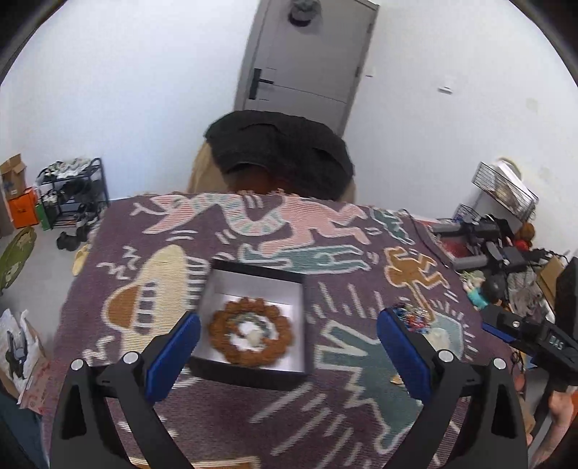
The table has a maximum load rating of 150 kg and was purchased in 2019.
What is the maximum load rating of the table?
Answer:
The maximum load rating of the table is 150 kg.
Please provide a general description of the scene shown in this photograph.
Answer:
The photograph shows a room with pale walls and a grey door, in which a table is covered with a dark, colourfully patterned cloth. On the table is a box holding a brown, ring-shaped object, and a black garment is draped over a chair behind it. Various items are gathered at both sides of the room, and dark gripper fingers with blue pads are visible in the foreground.
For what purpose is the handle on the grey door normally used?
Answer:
Opening and closing the door.
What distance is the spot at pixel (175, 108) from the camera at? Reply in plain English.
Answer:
The range from the camera to the spot at pixel (175, 108) is 1.142 m.
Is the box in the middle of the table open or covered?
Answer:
The box is open at the top.
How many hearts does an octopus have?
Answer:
An octopus has three hearts.
